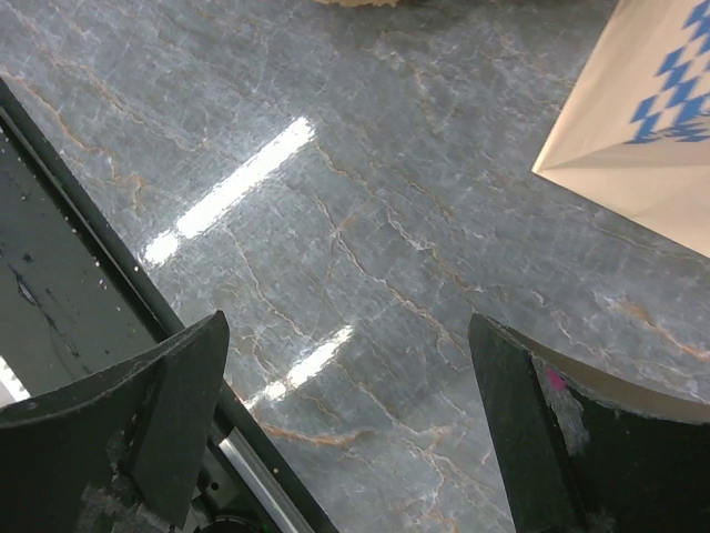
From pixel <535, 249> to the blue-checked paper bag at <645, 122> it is 5.1 inches.
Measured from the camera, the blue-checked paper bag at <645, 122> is 7.5 inches away.
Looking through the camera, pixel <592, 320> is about 12.1 inches away.
